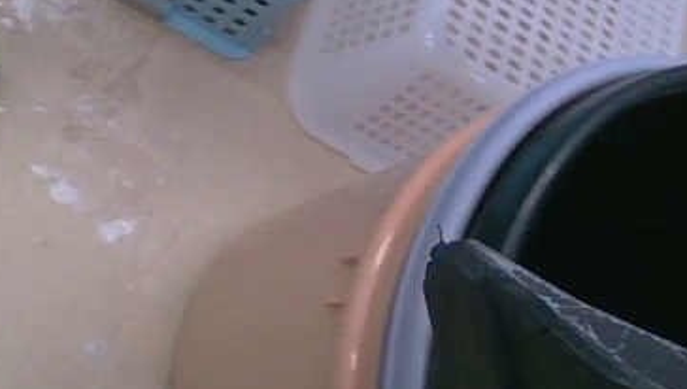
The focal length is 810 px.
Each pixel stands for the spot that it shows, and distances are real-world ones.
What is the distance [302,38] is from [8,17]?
19.4 cm

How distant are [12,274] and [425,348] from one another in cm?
28.8

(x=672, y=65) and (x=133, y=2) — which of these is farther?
(x=133, y=2)

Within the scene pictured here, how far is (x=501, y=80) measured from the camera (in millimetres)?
490

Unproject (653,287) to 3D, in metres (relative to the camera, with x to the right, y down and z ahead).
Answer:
(0.133, 0.040, 0.377)

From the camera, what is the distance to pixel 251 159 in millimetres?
514

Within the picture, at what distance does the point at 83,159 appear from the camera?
1.512 feet

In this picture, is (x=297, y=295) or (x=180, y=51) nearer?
(x=297, y=295)

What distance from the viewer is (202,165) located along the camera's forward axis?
49.8 cm

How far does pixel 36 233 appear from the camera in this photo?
44.3cm

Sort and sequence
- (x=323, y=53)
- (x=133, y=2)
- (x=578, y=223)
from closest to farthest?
(x=578, y=223) → (x=133, y=2) → (x=323, y=53)

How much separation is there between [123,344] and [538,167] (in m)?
0.300

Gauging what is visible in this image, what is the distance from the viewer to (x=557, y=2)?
525 mm

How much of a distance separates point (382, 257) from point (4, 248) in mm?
271

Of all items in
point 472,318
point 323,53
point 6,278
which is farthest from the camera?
point 323,53

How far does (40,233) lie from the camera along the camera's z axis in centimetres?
44.4

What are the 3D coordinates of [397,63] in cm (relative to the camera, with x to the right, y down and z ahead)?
(3.0, -7.8, 48.4)

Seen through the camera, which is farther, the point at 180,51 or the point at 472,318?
the point at 180,51

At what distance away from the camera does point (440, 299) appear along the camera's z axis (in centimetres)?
15.5

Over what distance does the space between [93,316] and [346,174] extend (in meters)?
0.190

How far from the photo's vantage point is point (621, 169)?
331 mm

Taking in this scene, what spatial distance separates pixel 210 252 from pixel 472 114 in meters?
0.180

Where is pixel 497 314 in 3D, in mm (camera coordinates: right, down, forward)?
(22, 17, 125)
